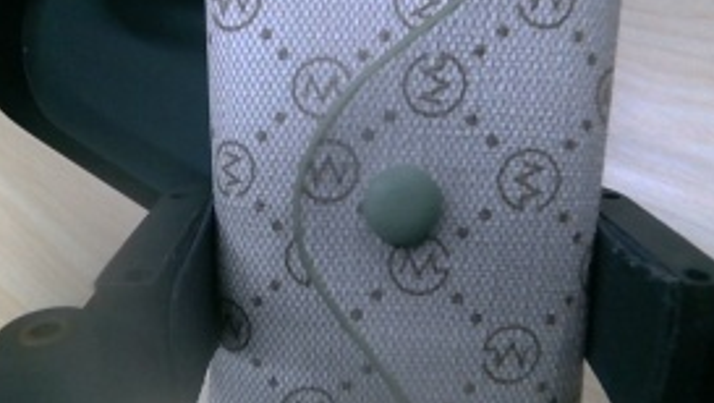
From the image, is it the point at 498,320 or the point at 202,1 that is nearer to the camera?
the point at 498,320

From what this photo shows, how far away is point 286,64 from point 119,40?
23.9cm

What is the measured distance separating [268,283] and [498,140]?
0.117 feet

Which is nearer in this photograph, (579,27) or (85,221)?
(579,27)

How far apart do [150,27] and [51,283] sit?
0.135 metres

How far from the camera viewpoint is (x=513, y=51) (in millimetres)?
69

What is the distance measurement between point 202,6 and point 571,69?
0.223 meters

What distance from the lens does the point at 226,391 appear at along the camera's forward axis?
83 millimetres

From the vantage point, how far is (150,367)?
6.6 centimetres

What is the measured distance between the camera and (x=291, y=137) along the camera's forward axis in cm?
7.3

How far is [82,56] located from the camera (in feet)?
0.931

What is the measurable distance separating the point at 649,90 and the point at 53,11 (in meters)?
0.287

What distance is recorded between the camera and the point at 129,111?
0.268m

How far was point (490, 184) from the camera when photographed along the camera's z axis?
0.240ft

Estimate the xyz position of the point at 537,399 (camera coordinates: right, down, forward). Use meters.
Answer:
(0.025, 0.027, 0.080)

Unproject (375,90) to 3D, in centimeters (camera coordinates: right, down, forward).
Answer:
(0.2, -1.4, 7.1)

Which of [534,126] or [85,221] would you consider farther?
[85,221]

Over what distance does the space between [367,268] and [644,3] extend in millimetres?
165

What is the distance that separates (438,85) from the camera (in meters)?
0.070

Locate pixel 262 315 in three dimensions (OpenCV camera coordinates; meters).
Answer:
(-0.013, 0.016, 0.079)

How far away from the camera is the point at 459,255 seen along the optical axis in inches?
2.96
